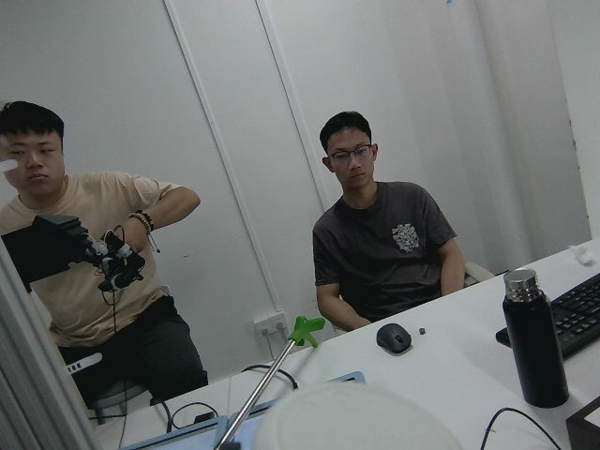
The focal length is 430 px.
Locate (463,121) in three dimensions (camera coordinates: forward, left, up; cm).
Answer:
(232.3, -87.1, 54.8)

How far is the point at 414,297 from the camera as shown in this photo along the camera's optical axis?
1453 millimetres

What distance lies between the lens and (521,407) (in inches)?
28.62

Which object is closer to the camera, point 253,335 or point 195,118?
point 195,118

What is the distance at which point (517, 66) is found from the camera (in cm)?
189.2

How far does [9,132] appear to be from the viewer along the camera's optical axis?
3.666 ft

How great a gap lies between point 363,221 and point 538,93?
1.001 metres

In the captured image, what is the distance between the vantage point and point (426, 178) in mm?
2414

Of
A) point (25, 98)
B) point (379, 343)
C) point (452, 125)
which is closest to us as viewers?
point (379, 343)

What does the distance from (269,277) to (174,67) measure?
3.874 ft

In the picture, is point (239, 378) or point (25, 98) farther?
point (25, 98)

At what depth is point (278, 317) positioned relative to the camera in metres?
2.392

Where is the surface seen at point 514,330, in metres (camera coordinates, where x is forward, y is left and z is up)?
(0.696, -0.342, -0.172)

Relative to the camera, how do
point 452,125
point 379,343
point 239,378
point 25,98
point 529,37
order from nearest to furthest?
1. point 379,343
2. point 239,378
3. point 529,37
4. point 25,98
5. point 452,125

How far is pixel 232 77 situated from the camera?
2184mm

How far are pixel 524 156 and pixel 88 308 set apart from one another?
1.942m

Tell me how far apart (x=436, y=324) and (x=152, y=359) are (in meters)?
0.799

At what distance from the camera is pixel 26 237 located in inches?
37.31

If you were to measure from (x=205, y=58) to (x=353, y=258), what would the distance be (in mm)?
1306

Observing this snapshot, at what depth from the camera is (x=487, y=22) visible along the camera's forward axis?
1962mm

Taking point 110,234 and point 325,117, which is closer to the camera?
point 110,234

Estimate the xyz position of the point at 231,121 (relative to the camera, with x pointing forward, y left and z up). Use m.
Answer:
(2.219, 0.358, 0.523)

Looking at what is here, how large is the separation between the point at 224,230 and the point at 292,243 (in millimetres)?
371
